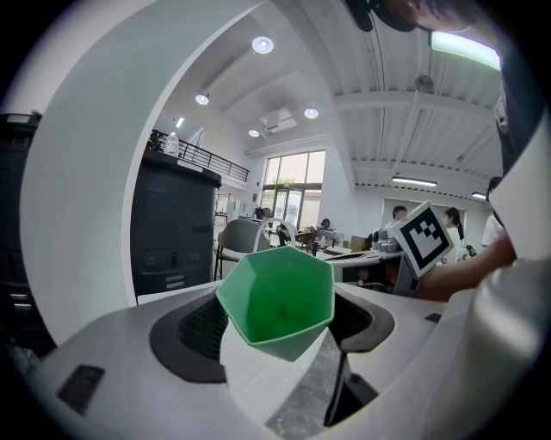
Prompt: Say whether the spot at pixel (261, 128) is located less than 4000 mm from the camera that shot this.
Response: No

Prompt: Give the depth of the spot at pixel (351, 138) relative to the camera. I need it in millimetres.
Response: Estimated at 2049 mm.

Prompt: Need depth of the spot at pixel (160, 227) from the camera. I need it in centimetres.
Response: Approximately 47.7 cm.

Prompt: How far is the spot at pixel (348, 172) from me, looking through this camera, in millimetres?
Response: Estimated at 3033 mm.

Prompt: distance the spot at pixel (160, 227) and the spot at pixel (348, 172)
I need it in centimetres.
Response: About 378.0 cm.

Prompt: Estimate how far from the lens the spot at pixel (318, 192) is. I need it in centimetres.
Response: About 522.2 cm.

